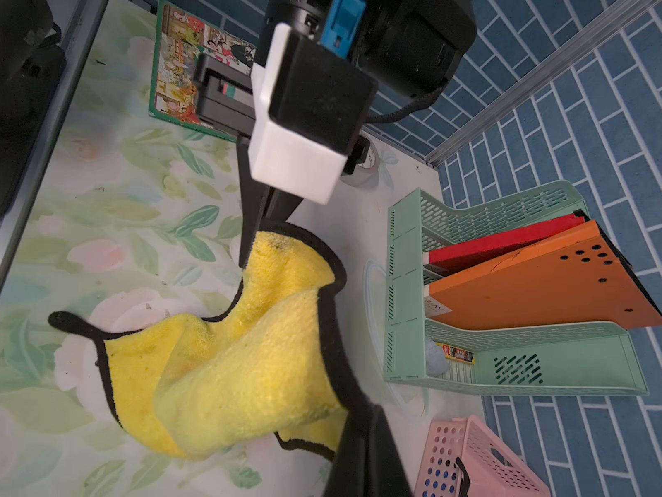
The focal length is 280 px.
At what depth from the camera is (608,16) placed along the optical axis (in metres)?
0.469

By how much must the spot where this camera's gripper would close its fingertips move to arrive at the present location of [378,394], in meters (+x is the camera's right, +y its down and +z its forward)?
(0.067, 0.165, 0.342)

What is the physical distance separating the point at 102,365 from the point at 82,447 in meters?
0.063

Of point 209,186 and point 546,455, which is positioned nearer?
point 209,186

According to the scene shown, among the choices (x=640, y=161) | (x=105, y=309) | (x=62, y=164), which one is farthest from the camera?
(x=640, y=161)

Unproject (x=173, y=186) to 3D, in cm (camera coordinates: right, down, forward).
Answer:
(-19.8, -7.4, 38.3)

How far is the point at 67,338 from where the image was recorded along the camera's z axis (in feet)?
0.934

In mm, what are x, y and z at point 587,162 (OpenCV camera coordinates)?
(495, -155, 491)

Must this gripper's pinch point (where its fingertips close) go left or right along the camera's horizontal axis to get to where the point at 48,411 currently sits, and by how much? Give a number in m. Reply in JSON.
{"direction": "left", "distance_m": 0.252}

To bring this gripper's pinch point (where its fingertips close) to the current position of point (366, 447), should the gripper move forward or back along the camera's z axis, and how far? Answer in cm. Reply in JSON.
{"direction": "back", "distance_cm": 2.0}

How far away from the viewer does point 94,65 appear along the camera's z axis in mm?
384

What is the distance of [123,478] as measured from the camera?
0.884ft

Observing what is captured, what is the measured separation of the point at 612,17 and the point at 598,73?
0.267 ft

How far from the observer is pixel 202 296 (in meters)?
0.355

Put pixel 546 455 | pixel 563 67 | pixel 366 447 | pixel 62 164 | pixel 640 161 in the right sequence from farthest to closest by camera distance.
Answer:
1. pixel 563 67
2. pixel 546 455
3. pixel 640 161
4. pixel 62 164
5. pixel 366 447

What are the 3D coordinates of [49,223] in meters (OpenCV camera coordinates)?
(-0.276, -0.023, 0.308)

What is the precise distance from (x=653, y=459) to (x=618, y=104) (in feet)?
1.812

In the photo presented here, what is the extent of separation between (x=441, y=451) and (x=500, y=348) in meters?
0.231

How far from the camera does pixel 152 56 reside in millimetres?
428

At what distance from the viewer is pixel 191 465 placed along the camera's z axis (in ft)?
0.970

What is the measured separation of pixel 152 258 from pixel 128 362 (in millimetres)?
107

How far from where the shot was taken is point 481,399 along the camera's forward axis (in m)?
0.566

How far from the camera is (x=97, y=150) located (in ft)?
1.156

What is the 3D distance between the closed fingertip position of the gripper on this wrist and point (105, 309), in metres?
0.318

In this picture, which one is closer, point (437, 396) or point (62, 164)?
point (62, 164)

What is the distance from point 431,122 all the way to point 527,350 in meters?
0.527

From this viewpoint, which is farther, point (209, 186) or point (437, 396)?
point (437, 396)
